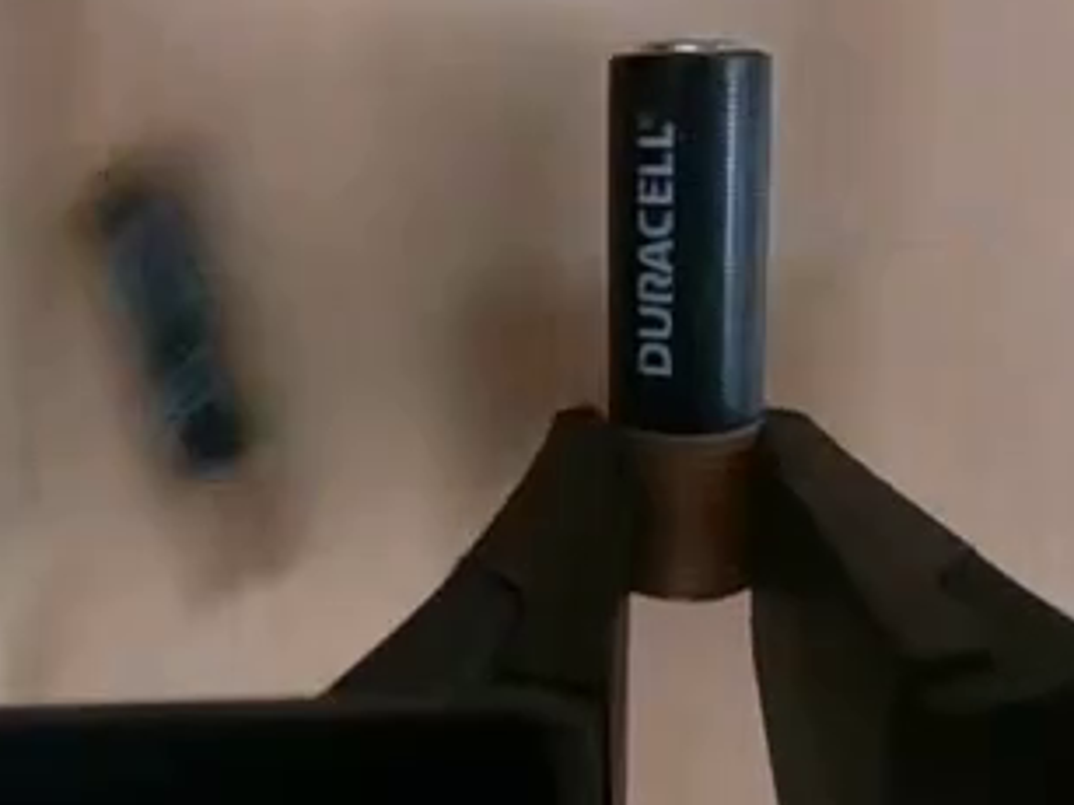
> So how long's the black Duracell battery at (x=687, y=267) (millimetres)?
47mm
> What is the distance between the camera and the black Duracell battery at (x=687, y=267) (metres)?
0.09m
